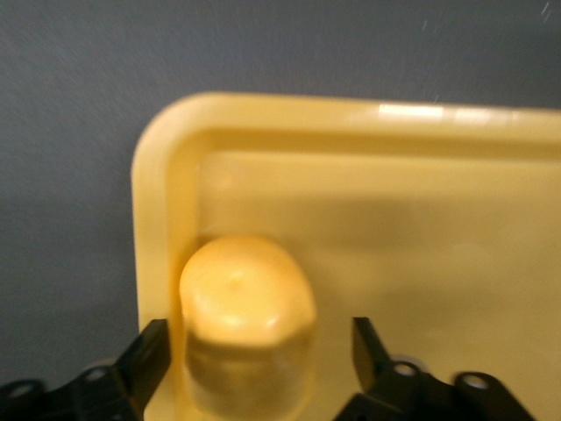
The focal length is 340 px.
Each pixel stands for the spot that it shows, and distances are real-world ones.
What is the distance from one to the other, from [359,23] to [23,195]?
19.3 centimetres

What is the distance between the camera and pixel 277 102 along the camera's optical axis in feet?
0.50

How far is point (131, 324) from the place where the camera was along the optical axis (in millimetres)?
187

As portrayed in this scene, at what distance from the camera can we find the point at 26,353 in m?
0.18

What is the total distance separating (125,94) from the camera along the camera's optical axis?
16.7cm

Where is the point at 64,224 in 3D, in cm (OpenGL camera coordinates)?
(-11.3, -0.6, -17.4)

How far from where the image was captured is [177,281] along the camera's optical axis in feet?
0.53

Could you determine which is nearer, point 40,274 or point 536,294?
point 40,274

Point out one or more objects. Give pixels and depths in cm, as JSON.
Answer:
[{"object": "yellow-orange potato", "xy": [246, 298], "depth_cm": 14.5}, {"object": "tray", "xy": [351, 114], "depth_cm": 16.0}]

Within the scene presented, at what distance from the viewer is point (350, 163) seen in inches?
7.29

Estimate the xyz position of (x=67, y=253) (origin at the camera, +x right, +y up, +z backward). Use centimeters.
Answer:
(-11.3, -2.1, -17.6)

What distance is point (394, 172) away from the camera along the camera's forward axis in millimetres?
189

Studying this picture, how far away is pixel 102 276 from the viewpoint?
181mm

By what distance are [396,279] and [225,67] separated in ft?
0.49

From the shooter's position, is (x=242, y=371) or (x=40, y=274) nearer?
(x=242, y=371)

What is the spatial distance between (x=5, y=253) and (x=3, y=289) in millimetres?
20

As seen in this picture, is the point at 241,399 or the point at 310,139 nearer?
the point at 241,399

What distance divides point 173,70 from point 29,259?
122 mm
